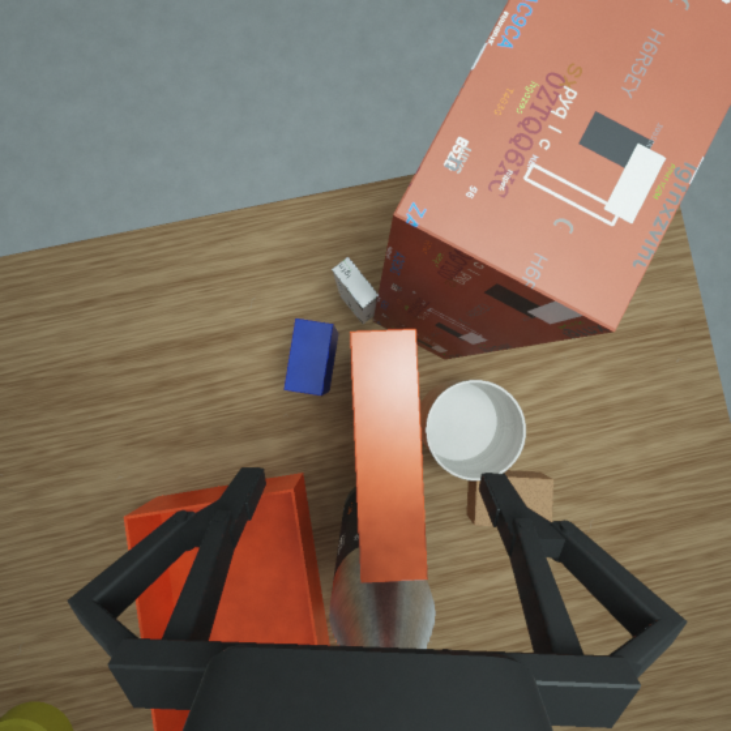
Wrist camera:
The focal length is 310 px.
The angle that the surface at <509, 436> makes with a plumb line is 1 deg.
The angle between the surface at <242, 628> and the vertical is 90 deg.
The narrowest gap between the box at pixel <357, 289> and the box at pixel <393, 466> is 3.1 cm.
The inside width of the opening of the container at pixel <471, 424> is 8.9 cm.
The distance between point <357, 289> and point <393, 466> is 15.0 cm.
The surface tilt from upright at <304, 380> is 90 deg.
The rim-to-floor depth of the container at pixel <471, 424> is 5.6 cm.
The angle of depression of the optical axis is 89 deg.
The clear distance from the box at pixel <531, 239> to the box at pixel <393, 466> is 2.0 cm.
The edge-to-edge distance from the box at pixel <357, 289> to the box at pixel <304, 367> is 2.7 cm.
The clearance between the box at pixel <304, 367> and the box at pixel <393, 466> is 2.3 cm.
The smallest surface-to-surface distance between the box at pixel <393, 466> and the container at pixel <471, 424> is 2.6 cm.
